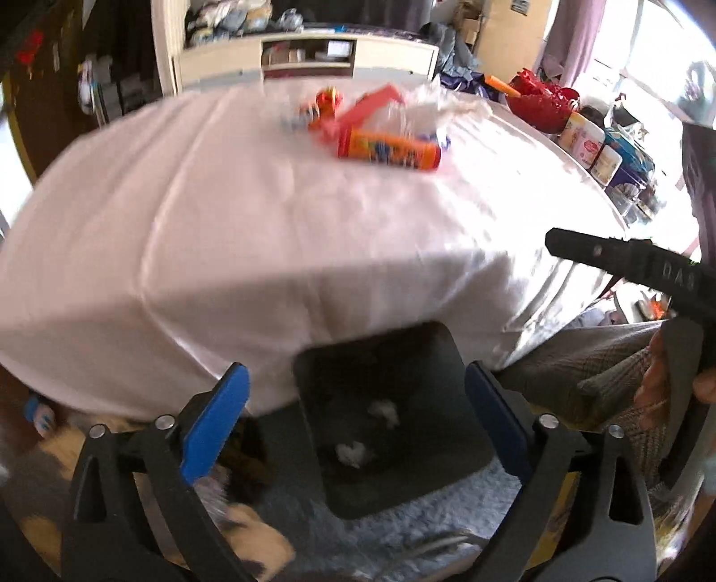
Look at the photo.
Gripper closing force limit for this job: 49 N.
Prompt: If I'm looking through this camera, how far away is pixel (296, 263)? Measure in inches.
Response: 6.7 inches

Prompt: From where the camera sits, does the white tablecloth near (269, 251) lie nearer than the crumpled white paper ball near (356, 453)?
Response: yes

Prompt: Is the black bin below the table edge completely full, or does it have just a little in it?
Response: It has just a little in it, with a couple of pale scraps at the bottom.

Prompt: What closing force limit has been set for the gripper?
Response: The gripper's closing force limit is set to 49 N.

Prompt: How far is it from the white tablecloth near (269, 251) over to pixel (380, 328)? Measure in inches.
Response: 6.1 inches

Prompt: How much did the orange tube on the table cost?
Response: I can't tell what the orange tube cost from this photo.

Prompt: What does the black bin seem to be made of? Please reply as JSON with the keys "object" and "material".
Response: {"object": "black bin", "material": "plastic"}

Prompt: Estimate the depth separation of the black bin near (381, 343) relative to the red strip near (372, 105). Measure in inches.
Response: 2.4 inches

